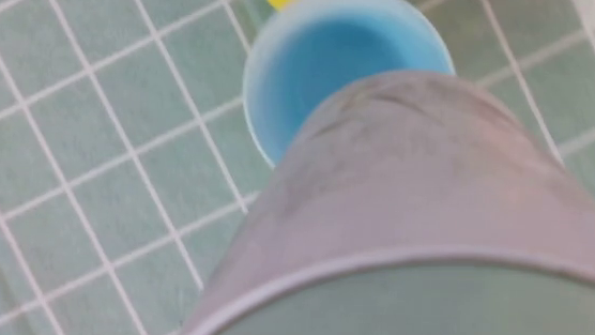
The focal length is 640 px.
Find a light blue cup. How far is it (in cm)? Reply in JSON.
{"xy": [326, 72], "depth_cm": 26.1}
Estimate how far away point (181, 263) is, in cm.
35.5
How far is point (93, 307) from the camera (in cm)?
36.2
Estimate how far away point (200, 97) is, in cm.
35.3
